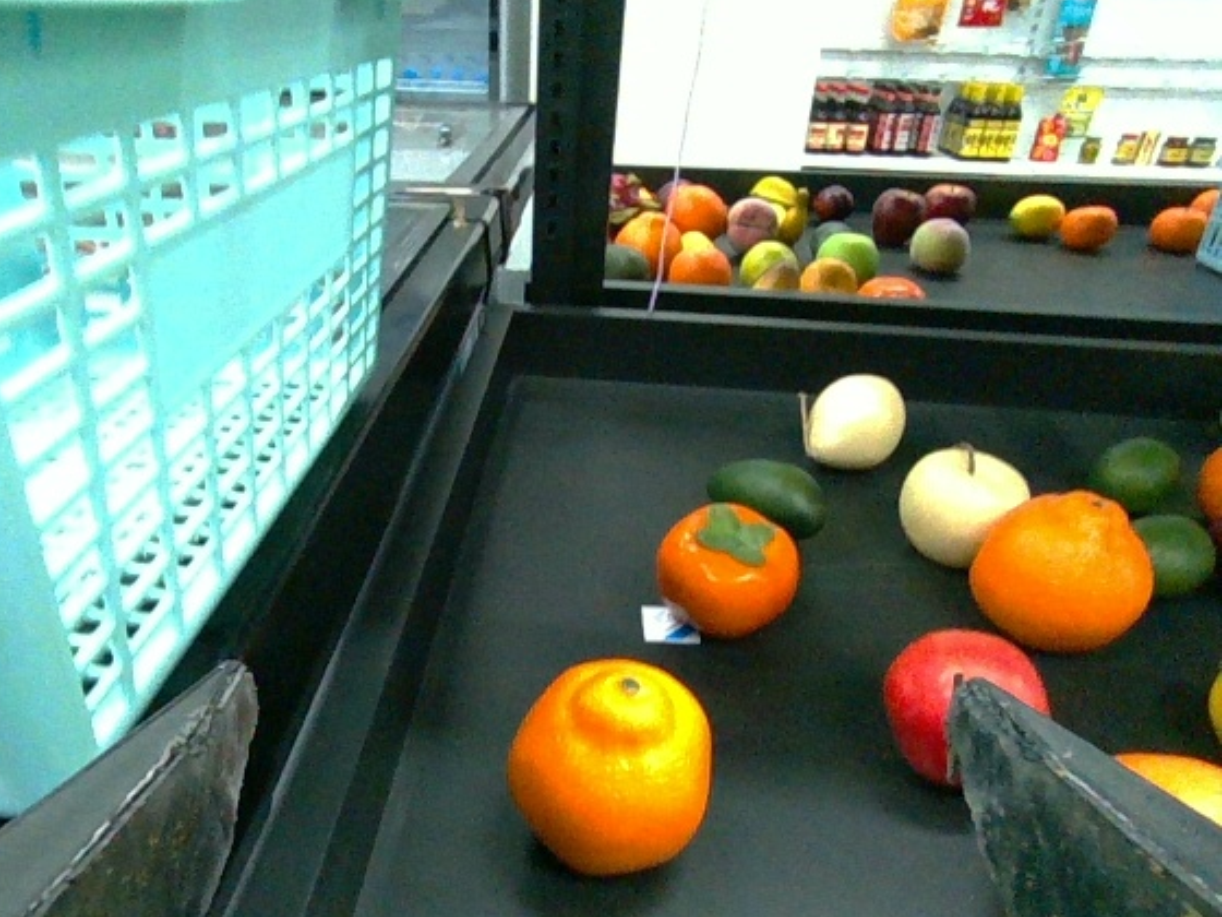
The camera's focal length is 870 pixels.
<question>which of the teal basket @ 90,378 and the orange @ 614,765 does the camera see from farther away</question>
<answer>orange</answer>
